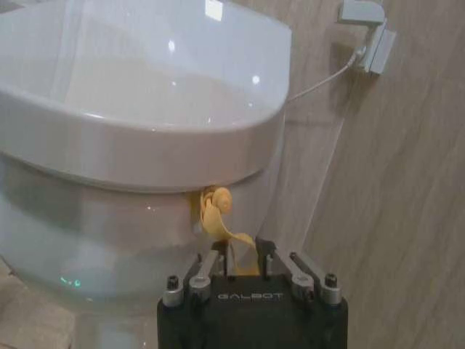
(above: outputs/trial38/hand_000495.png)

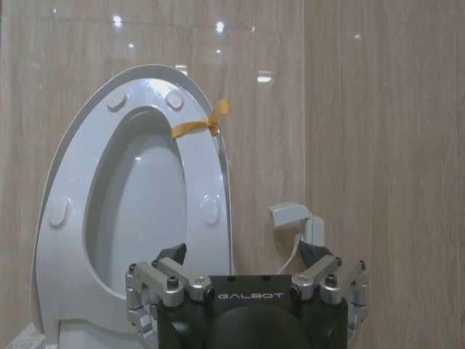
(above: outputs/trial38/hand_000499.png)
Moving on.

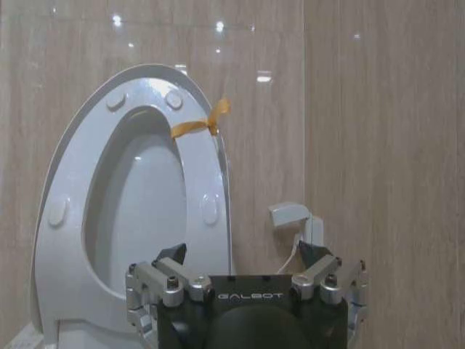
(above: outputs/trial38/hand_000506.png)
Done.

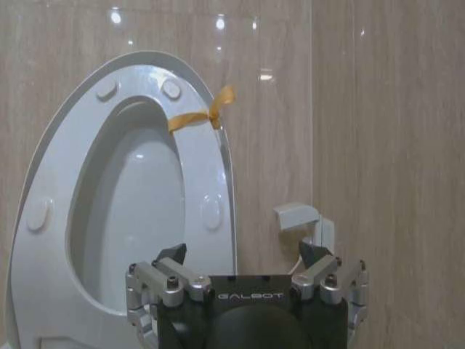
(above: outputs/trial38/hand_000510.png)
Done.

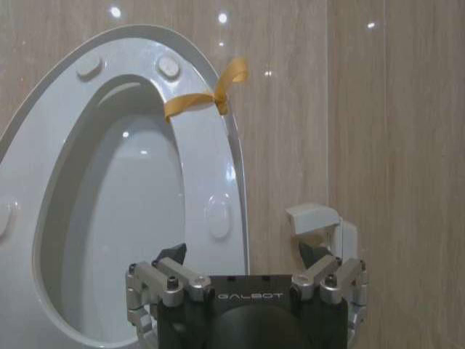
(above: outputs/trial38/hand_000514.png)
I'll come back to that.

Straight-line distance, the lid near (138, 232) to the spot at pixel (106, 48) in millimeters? 239
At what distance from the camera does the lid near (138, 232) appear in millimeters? 395
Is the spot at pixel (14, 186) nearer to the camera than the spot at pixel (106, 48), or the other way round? spot at pixel (14, 186)
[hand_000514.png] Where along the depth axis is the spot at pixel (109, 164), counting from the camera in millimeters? 407
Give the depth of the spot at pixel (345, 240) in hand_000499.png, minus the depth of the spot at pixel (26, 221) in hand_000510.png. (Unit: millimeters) 244
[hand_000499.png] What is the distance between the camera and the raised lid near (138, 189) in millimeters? 543
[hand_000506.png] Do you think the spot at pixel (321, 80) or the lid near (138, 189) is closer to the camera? lid near (138, 189)
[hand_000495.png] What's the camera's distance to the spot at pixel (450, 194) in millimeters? 400
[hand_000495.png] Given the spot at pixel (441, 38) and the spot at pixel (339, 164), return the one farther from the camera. spot at pixel (339, 164)
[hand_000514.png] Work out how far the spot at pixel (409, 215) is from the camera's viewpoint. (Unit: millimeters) 435
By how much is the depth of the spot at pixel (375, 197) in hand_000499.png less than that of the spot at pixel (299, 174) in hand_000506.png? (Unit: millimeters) 307
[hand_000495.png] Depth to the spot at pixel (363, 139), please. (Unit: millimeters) 724
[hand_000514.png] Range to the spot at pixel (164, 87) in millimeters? 376
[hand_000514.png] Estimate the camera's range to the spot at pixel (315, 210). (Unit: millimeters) 576
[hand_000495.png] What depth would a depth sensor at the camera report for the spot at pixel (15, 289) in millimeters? 505
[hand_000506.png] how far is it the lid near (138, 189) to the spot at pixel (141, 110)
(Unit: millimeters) 135
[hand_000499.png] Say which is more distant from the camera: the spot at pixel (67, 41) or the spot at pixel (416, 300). spot at pixel (67, 41)
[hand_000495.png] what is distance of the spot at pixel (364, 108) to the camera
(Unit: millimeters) 743
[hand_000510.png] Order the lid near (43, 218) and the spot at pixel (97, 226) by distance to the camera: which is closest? lid near (43, 218)
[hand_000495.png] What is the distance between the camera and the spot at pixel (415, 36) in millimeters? 580
